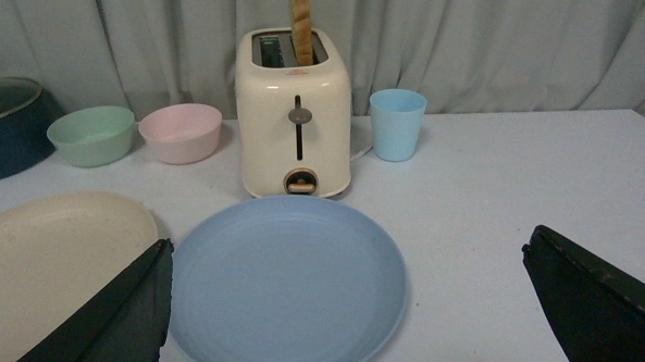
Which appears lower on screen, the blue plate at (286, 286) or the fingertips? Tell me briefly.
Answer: The blue plate at (286, 286) is lower in the image.
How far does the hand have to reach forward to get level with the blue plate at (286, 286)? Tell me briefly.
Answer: Around 21.5 cm to go.
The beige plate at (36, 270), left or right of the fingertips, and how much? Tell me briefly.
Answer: Probably 27.5 cm to the left.
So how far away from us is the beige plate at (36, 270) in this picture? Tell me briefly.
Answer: About 43.8 cm from the camera.
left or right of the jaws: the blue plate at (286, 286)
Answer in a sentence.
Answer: That's left.
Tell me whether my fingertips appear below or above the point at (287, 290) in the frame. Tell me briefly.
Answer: The fingertips appear above the point at (287, 290) in the frame.
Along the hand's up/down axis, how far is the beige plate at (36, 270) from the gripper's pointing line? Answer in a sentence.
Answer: Move 26.0 cm down.
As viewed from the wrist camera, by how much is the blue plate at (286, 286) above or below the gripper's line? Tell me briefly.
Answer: Should be 25.6 cm down.
